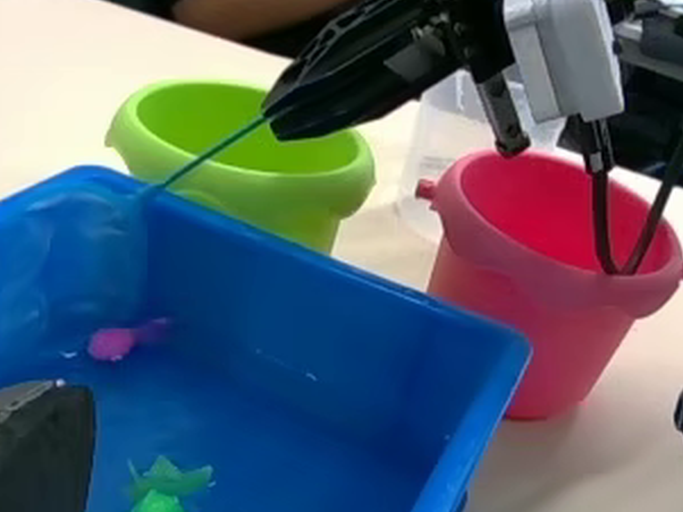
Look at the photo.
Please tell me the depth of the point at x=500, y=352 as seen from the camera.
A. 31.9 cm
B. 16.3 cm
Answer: A. 31.9 cm
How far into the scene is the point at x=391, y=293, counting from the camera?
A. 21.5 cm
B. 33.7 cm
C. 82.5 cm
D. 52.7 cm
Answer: B. 33.7 cm
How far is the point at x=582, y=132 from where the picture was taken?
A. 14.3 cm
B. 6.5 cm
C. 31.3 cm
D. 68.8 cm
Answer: C. 31.3 cm
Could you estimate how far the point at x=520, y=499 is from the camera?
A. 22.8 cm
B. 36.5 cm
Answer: B. 36.5 cm
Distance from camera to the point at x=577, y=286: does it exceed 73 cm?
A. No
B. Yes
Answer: A. No
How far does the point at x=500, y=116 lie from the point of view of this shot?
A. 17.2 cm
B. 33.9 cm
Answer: B. 33.9 cm
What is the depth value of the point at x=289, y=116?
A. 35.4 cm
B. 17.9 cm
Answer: A. 35.4 cm
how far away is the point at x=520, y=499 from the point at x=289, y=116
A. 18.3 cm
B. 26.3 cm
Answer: A. 18.3 cm
